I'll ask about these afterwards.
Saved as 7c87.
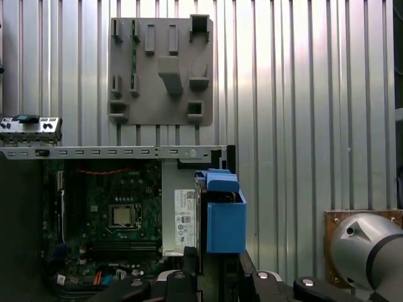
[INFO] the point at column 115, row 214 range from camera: 479 millimeters.
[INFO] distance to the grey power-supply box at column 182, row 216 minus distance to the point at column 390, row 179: -168 millimeters.
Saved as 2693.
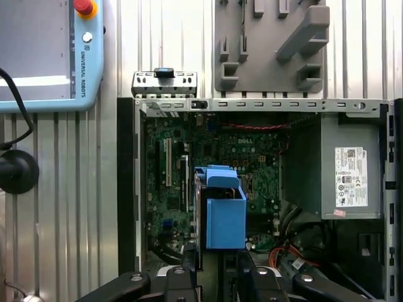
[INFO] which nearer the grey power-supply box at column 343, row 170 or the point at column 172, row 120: The grey power-supply box at column 343, row 170.
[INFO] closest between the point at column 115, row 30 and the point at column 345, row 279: The point at column 345, row 279.
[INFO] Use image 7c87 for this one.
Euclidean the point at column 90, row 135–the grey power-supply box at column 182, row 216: 281 millimeters.
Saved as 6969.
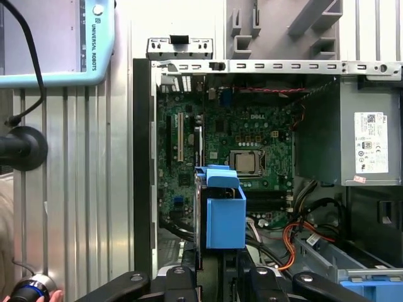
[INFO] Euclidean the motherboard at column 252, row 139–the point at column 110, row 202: 286 millimeters.
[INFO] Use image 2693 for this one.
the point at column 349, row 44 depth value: 483 millimeters.
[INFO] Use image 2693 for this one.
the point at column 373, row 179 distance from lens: 321 millimeters.
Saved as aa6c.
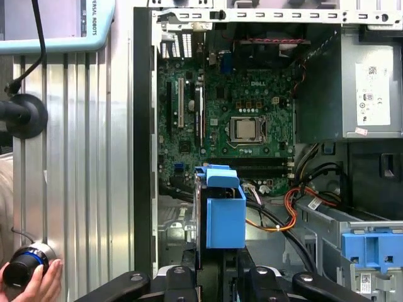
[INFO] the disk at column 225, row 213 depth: 124 millimeters.
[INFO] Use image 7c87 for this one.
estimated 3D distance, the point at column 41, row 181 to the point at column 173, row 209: 303 millimeters.
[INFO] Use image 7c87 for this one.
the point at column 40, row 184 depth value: 477 millimeters.
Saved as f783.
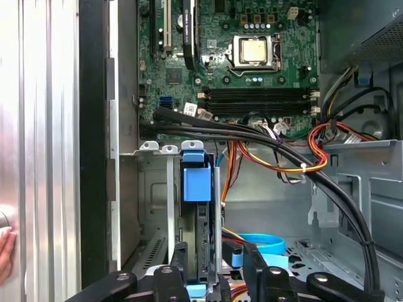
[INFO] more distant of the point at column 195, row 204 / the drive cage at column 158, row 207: The drive cage at column 158, row 207.
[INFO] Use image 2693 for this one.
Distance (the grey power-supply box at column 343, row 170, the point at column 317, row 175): 32 millimeters.
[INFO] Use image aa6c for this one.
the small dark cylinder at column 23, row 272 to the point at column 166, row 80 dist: 405 millimeters.
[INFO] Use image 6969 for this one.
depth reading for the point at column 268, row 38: 465 millimeters.
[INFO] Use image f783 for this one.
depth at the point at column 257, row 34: 339 millimeters.
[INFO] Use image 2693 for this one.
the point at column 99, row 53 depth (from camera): 430 millimeters.
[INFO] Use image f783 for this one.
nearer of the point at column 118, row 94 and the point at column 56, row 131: The point at column 118, row 94.
